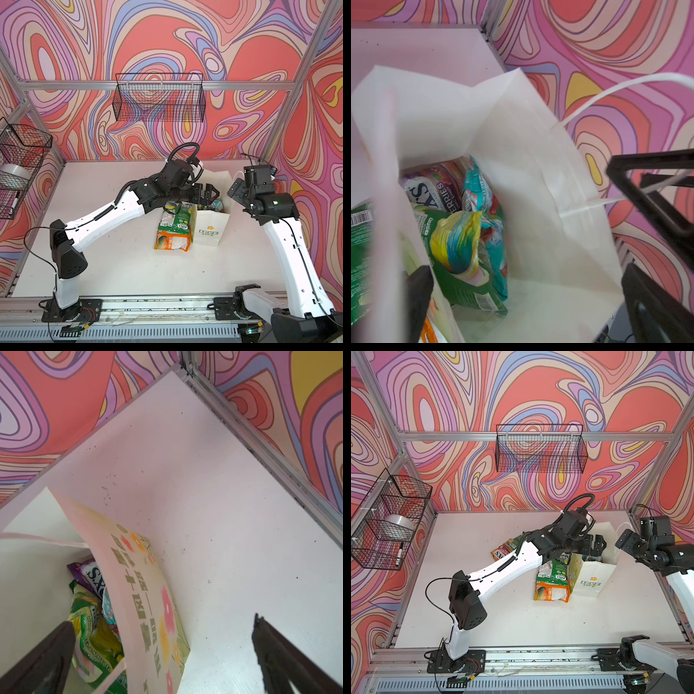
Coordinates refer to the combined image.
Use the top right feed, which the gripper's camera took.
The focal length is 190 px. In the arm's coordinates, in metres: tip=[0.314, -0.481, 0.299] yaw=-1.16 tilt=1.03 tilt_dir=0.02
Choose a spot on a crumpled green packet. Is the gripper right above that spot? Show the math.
Crumpled green packet: at (462, 254)
Going straight down, the gripper lands at: (457, 275)
Error right in the image ≈ -0.002 m
Error up in the image ≈ 0.016 m
Image right, in the arm's axes = (cos(yaw), sin(yaw)) = (cos(-1.16), sin(-1.16)) = (0.399, -0.917)
Image up, in the arm's axes = (-sin(yaw), cos(yaw)) = (0.917, 0.399)
Move = error right * image right + error up * image up = -0.002 * (0.399, -0.917) + 0.016 * (0.917, 0.399) = (0.014, 0.008) m
Goal = tip + move = (0.314, -0.481) + (0.014, 0.008) = (0.328, -0.473) m
Distance to move = sqrt(0.014^2 + 0.008^2) = 0.016 m
Lined up (within 0.02 m)? 0.016 < 0.02, so yes
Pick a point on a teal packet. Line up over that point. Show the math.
Teal packet: at (477, 189)
Going straight down, the gripper lands at: (457, 275)
Error right in the image ≈ 0.021 m
Error up in the image ≈ 0.094 m
Image right, in the arm's axes = (cos(yaw), sin(yaw)) = (cos(-1.16), sin(-1.16)) = (0.399, -0.917)
Image up, in the arm's axes = (-sin(yaw), cos(yaw)) = (0.917, 0.399)
Move = error right * image right + error up * image up = 0.021 * (0.399, -0.917) + 0.094 * (0.917, 0.399) = (0.095, 0.018) m
Goal = tip + move = (0.314, -0.481) + (0.095, 0.018) = (0.409, -0.463) m
Distance to move = sqrt(0.095^2 + 0.018^2) = 0.097 m
Lined up to begin with (within 0.02 m)? 0.097 >= 0.02, so no
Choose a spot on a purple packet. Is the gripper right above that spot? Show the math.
Purple packet: at (432, 189)
Going straight down, the gripper lands at: (457, 275)
Error right in the image ≈ -0.028 m
Error up in the image ≈ 0.097 m
Image right, in the arm's axes = (cos(yaw), sin(yaw)) = (cos(-1.16), sin(-1.16)) = (0.399, -0.917)
Image up, in the arm's axes = (-sin(yaw), cos(yaw)) = (0.917, 0.399)
Move = error right * image right + error up * image up = -0.028 * (0.399, -0.917) + 0.097 * (0.917, 0.399) = (0.078, 0.064) m
Goal = tip + move = (0.314, -0.481) + (0.078, 0.064) = (0.392, -0.417) m
Distance to move = sqrt(0.078^2 + 0.064^2) = 0.101 m
Lined up (within 0.02 m)? 0.101 >= 0.02, so no
